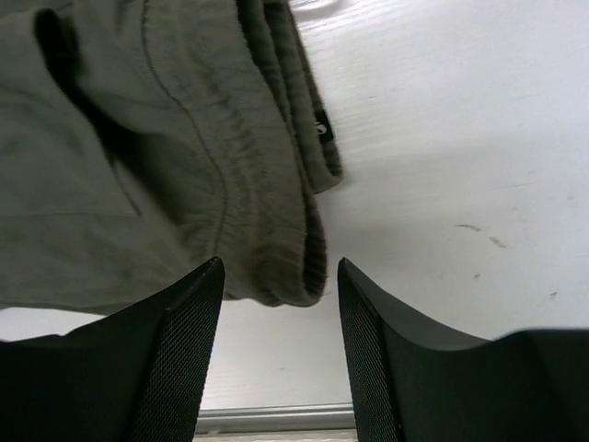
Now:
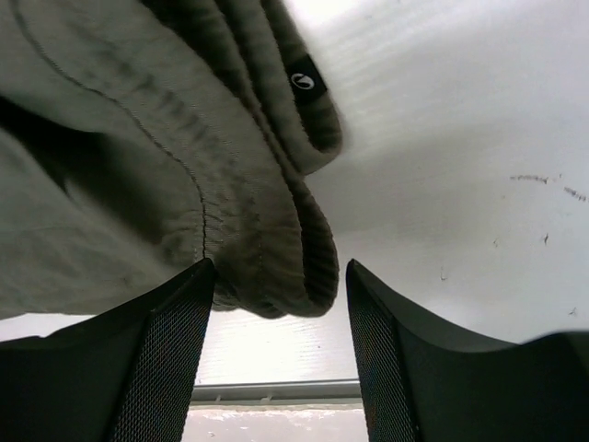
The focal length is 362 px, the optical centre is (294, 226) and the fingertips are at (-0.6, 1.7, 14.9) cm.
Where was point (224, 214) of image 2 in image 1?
[242, 214]
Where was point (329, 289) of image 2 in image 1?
[318, 289]
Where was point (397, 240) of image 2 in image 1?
[368, 267]
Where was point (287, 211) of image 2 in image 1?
[297, 217]
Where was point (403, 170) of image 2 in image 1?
[380, 209]
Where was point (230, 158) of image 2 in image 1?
[263, 169]
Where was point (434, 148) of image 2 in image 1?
[404, 196]
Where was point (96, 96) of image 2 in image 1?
[177, 106]
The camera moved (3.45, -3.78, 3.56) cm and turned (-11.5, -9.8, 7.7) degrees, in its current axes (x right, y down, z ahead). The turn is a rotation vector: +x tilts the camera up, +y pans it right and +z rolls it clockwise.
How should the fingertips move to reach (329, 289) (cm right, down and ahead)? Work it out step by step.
In image 1: (318, 289)
Lens distortion: small
Corrected for the turn = (318, 289) rotated by (11.5, 9.8, -7.7) degrees = (384, 208)
Parallax in y = 208 − 289 = -81 px
Pixels from centre = 208 − 226 = -18 px
Depth = (focal length × move down − pixels from centre × move ahead) / parallax = (362 × (-3.78) − (-18) × 3.56) / (-81) = (-1368.36 − (-64.08)) / (-81) = -1304.28 / (-81) = 16.1 cm
Right of the camera = (x − centre x) × depth / focal length = (329 − 294) × 16.1 / 362 = 1.6 cm
Down from the camera = (y − centre y) × depth / focal length = (289 − 226) × 16.1 / 362 = 2.8 cm
From the fingertips = (right, down, depth) − fingertips = (1.6, 2.8, 16.1) − (-0.6, 1.7, 14.9) = (2.2, 1.1, 1.2) cm
Would closing now pinch that exact spot? maybe
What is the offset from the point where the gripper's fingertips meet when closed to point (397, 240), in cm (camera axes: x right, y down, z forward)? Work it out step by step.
In image 1: (368, 267)
Lens distortion: small
Corrected for the turn = (368, 267) rotated by (11.5, 9.8, -7.7) degrees = (436, 179)
Parallax in y = 179 − 240 = -61 px
Pixels from centre = 179 − 226 = -47 px
Depth = (focal length × move down − pixels from centre × move ahead) / parallax = (362 × (-3.78) − (-47) × 3.56) / (-61) = (-1368.36 − (-167.32)) / (-61) = -1201.04 / (-61) = 19.7 cm
Right of the camera = (x − centre x) × depth / focal length = (397 − 294) × 19.7 / 362 = 5.6 cm
Down from the camera = (y − centre y) × depth / focal length = (240 − 226) × 19.7 / 362 = 0.8 cm
From the fingertips = (right, down, depth) − fingertips = (5.6, 0.8, 19.7) − (-0.6, 1.7, 14.9) = (6.2, -0.9, 4.8) cm
Would closing now pinch that exact spot? no
